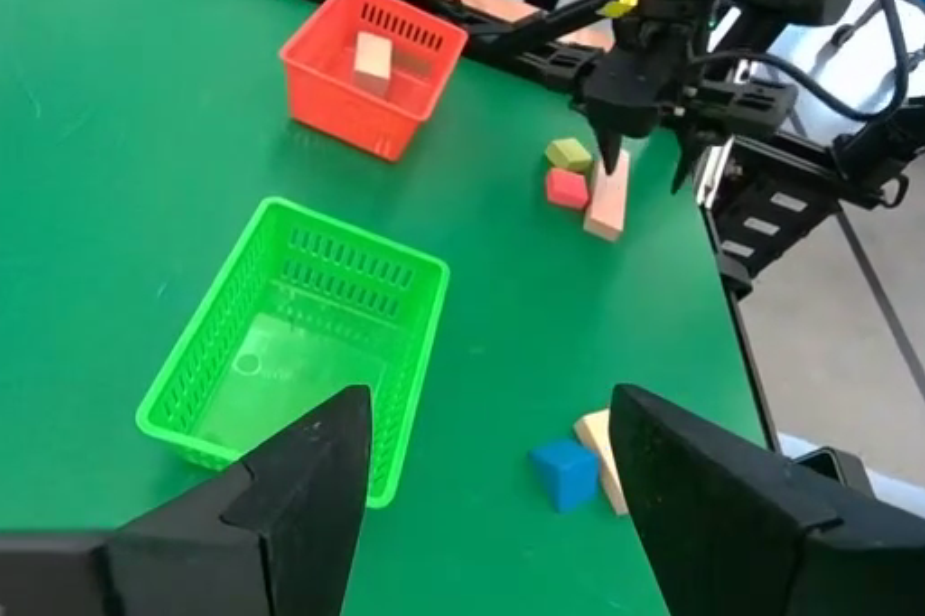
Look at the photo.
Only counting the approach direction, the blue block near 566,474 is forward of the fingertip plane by 18.3 cm.
